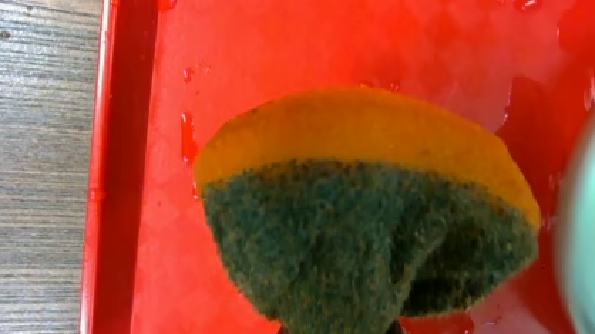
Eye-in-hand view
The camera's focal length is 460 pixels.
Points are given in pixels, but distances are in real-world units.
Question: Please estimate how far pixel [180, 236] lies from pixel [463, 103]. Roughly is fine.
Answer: 5 in

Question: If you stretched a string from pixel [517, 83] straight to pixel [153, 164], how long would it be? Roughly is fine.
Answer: 6 in

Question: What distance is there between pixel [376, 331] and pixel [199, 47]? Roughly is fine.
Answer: 5 in

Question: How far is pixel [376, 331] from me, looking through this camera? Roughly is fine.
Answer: 3 in

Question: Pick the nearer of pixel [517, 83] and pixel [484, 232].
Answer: Pixel [484, 232]

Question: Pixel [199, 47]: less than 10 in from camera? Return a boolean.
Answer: True

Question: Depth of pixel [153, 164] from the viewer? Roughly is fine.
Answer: 7 in

